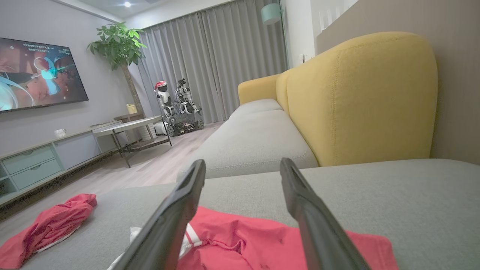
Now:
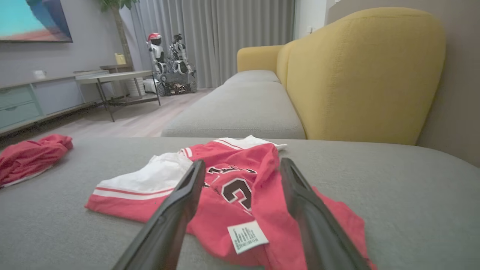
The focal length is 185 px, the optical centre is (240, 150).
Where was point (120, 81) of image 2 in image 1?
[133, 129]
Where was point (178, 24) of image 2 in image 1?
[181, 70]
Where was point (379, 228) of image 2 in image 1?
[408, 259]
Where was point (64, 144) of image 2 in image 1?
[89, 203]
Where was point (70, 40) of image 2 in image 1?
[86, 98]
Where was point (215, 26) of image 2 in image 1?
[214, 67]
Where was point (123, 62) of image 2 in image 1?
[135, 111]
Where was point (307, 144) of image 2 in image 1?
[319, 173]
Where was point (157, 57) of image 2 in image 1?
[165, 102]
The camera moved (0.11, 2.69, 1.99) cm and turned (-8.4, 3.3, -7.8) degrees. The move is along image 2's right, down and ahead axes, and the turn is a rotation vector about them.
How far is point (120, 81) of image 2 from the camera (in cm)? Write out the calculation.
Same point in image 1: (133, 129)
Lens distortion: small
Without the rotation = (133, 129) rotated by (8.4, -3.3, 7.8) degrees = (120, 83)
Disparity in y = 83 - 81 = 2 px, too small to triangulate
Depth by eye ≈ 302.6 cm
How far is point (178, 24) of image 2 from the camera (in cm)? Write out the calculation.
Same point in image 1: (181, 70)
Lens distortion: small
Without the rotation = (181, 70) rotated by (8.4, -3.3, 7.8) degrees = (178, 24)
Disparity in x = 178 - 178 = 0 px, too small to triangulate
Depth by eye ≈ 331.0 cm
